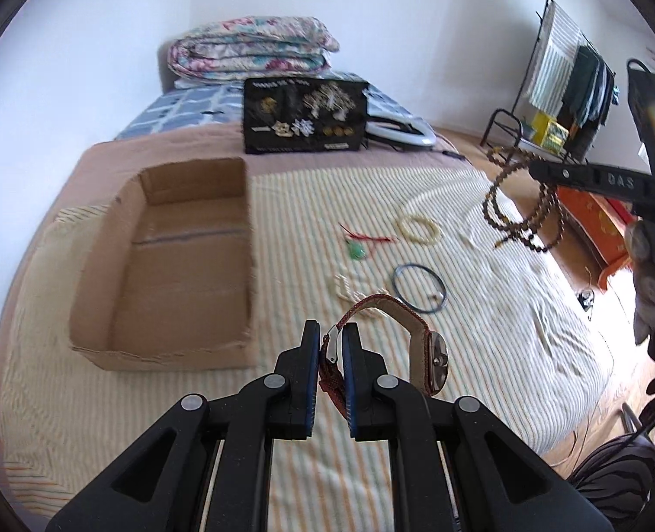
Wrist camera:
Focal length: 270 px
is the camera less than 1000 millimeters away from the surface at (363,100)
yes

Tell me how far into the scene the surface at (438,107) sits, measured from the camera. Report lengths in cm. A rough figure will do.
165 centimeters

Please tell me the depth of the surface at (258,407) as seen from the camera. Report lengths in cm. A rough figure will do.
6 centimeters

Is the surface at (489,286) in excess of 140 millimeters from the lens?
yes

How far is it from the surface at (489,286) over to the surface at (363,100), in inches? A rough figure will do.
15 inches

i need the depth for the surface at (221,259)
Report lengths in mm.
280 millimeters

